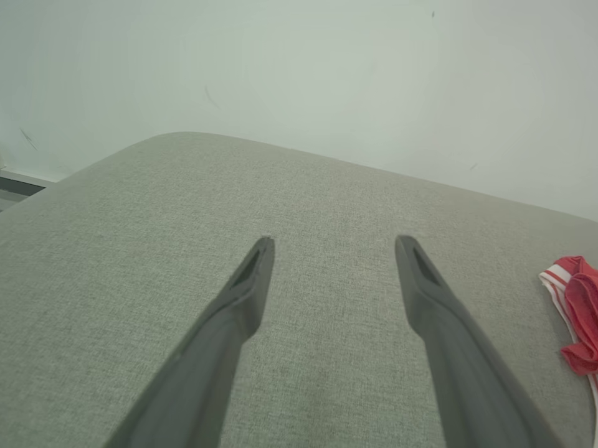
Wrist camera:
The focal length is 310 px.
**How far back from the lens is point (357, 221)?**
314 millimetres

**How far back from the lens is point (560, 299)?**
237 millimetres

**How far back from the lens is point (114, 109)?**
706 millimetres

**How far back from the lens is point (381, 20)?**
529 millimetres

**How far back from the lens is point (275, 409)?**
170 millimetres

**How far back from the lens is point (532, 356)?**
203 millimetres

